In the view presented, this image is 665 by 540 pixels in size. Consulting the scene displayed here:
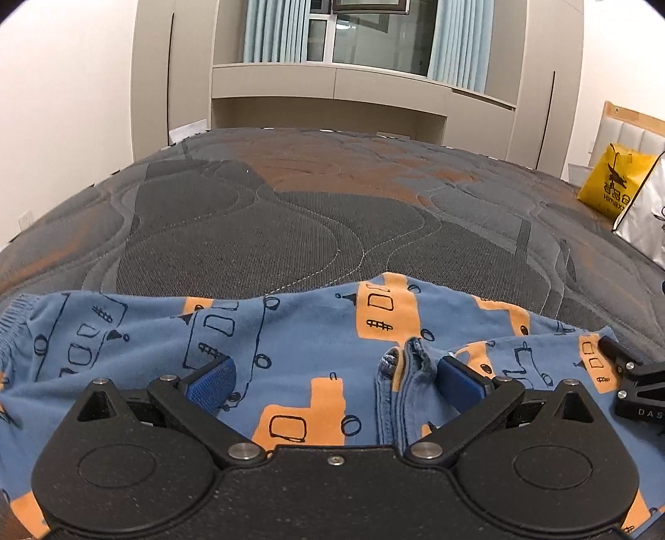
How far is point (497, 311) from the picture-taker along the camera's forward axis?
21.1 centimetres

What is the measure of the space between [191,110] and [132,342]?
5.992ft

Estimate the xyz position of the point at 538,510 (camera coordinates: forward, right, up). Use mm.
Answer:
(36, 36, -40)

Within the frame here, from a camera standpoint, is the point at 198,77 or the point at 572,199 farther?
the point at 198,77

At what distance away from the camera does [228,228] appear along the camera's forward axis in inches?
12.68

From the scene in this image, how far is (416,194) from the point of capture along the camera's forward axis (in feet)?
1.65

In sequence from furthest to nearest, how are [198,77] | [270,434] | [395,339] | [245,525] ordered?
1. [198,77]
2. [395,339]
3. [270,434]
4. [245,525]

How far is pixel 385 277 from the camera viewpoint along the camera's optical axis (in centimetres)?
23.3

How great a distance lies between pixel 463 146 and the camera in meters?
1.69

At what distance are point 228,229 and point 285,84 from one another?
1.54m

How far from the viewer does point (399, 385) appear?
13.7cm

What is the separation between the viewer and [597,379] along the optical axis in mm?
161

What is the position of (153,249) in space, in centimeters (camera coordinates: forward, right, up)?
(26.8, -18.3, 3.6)

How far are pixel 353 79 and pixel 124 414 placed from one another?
182.3 centimetres

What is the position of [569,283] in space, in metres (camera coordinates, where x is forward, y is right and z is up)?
(0.308, 0.286, 0.003)

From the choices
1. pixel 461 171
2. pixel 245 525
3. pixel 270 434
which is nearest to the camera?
pixel 245 525

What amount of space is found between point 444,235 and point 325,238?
151 millimetres

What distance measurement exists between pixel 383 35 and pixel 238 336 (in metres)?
2.68

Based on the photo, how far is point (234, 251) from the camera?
281 mm

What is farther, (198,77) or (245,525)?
(198,77)

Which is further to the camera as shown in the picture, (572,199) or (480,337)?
(572,199)

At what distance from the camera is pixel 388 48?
1.93 metres

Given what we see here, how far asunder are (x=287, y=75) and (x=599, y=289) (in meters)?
1.72
